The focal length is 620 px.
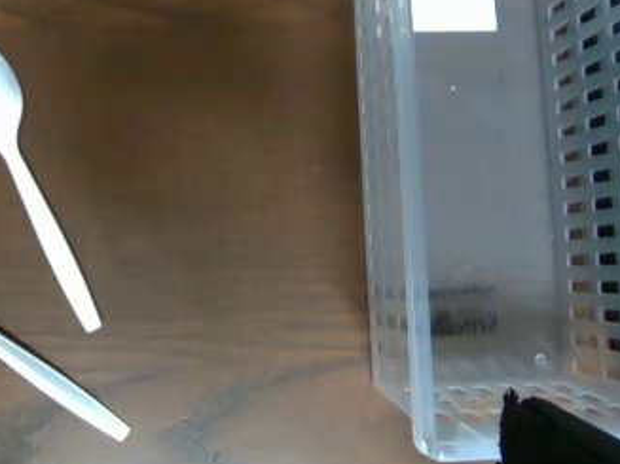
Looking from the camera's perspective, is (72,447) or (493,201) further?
(493,201)

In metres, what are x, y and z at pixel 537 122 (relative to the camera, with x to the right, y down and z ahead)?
(0.121, -0.060, 0.356)

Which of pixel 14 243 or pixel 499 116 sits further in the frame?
pixel 499 116

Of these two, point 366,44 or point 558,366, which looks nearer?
point 366,44

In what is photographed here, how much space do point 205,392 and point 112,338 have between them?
54mm

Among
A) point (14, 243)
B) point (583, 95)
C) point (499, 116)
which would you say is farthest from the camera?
point (499, 116)

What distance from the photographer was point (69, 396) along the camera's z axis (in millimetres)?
290

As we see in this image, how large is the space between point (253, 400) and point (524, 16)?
0.256 m

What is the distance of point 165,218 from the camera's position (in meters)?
0.308

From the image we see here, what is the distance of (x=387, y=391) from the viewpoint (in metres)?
0.306

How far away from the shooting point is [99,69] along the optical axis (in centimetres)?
30.5

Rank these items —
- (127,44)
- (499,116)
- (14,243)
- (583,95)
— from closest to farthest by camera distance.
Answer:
(14,243) → (127,44) → (583,95) → (499,116)

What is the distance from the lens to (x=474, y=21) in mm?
353

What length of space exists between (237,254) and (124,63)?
0.381ft

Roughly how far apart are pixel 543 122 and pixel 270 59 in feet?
0.501

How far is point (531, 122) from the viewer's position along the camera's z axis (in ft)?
1.167

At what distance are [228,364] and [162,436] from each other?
0.048 metres

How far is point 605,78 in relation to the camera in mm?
316

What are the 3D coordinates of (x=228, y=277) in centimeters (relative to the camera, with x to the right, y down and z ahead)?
(-4.2, 2.3, 31.4)

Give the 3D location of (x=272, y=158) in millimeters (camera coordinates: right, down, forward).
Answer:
(-21, -39, 323)

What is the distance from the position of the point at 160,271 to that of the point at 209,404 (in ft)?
0.232

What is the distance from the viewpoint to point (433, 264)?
33.8 cm

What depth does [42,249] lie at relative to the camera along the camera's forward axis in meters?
0.292
